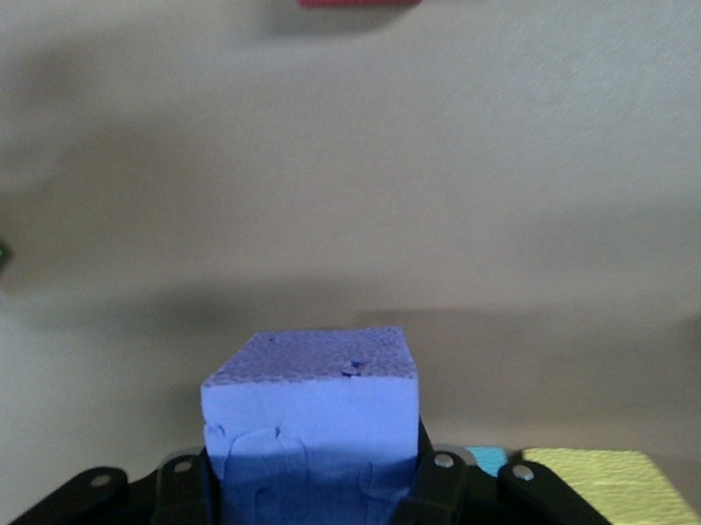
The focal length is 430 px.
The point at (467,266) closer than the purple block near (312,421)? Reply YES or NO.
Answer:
NO
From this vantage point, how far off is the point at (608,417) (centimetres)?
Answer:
It's 21.7 centimetres away.
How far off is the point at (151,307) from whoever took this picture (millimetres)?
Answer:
About 252 millimetres.
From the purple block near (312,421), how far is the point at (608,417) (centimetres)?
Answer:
Close to 18.2 centimetres.
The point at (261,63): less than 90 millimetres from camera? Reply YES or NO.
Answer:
NO
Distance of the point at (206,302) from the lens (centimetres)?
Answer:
Looks like 24.4 centimetres.
